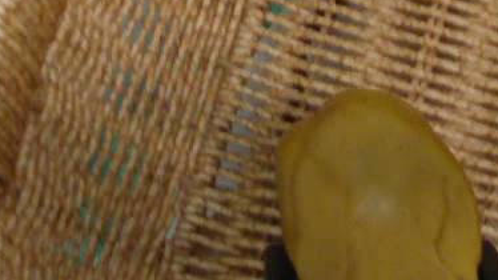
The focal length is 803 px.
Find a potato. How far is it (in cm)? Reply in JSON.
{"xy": [384, 243], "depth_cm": 16.8}
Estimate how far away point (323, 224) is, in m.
0.172
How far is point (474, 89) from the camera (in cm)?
24.9
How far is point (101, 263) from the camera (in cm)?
23.7
